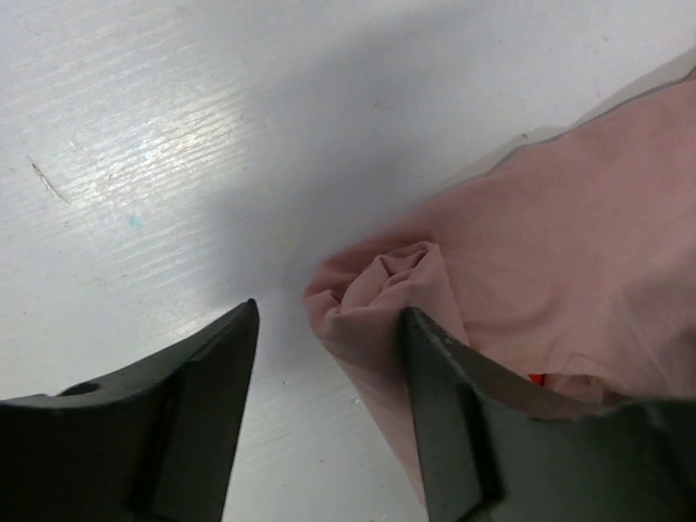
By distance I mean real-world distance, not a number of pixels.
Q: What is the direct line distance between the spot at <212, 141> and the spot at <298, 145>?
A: 3.2 centimeters
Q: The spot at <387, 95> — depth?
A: 16.4 centimeters
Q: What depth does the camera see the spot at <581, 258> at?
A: 18.6 centimeters
